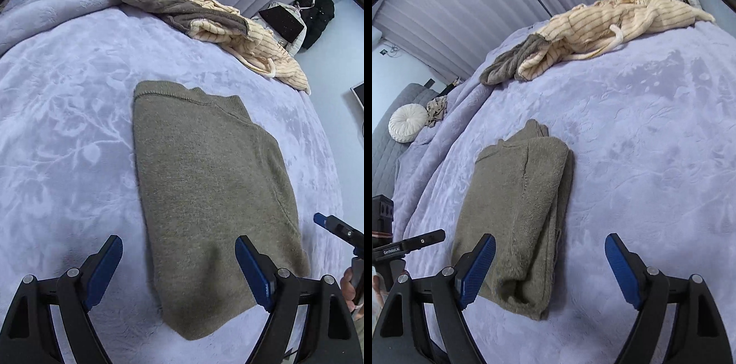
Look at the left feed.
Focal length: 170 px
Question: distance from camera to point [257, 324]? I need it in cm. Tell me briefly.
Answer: Measured from the camera, point [257, 324] is 16.6 cm away.

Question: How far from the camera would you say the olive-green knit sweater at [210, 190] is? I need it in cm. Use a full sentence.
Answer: Measured from the camera, the olive-green knit sweater at [210, 190] is 16.1 cm away.

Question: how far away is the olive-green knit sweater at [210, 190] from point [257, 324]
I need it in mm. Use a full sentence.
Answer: The direct distance between point [257, 324] and the olive-green knit sweater at [210, 190] works out to 211 mm.

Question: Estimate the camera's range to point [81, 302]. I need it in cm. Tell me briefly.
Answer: In camera coordinates, point [81, 302] has a depth of 4.9 cm.

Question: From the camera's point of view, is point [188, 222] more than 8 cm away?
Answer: yes

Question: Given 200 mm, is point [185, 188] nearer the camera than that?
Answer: yes

